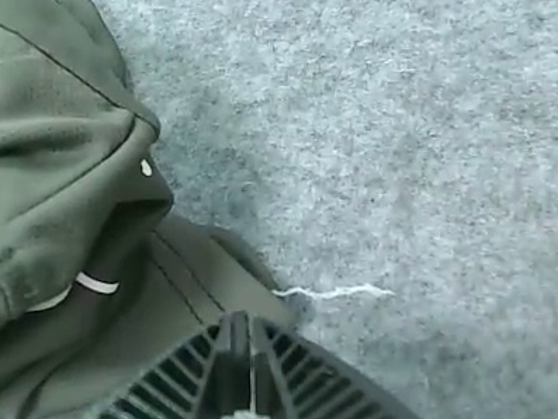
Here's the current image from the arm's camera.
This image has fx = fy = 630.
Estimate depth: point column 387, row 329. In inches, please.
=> About 7in.
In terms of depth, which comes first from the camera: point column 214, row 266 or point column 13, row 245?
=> Point column 13, row 245.
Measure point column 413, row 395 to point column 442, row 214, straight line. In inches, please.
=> About 2in.
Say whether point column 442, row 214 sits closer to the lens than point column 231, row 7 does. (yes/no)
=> Yes.
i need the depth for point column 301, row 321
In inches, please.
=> About 7in.
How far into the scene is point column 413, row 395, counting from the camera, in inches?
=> About 7in.
